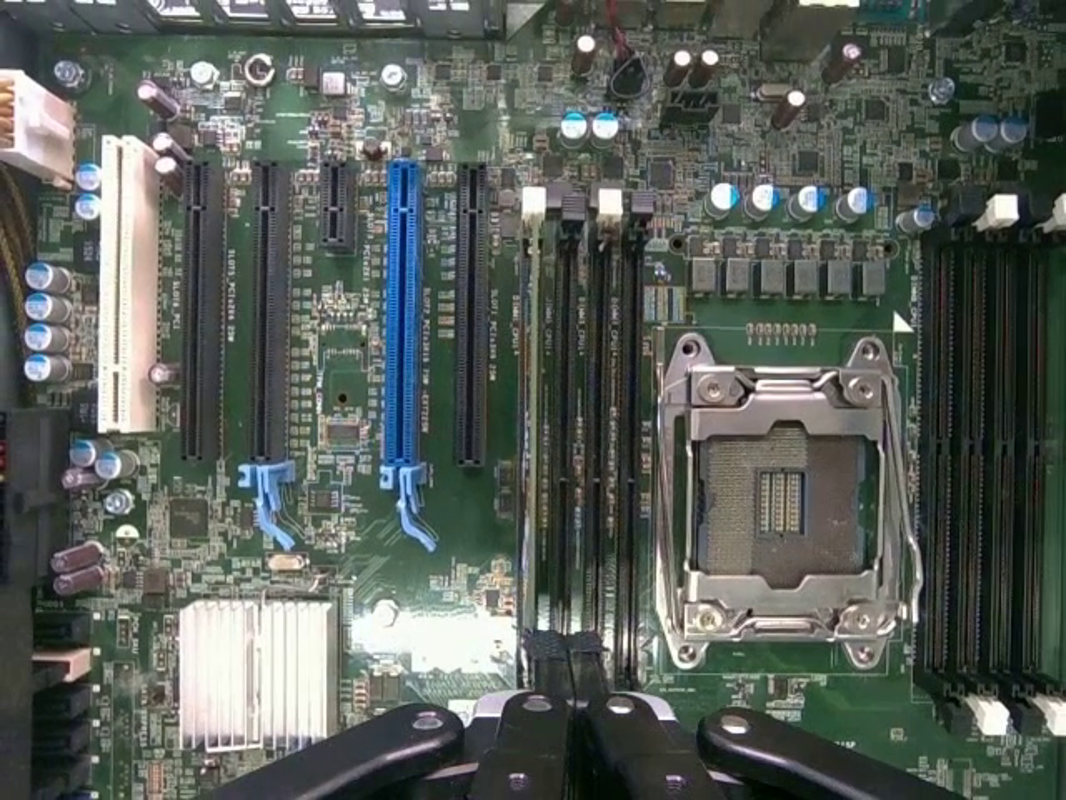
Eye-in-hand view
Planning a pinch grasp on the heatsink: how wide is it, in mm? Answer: 46
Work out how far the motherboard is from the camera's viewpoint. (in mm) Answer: 204
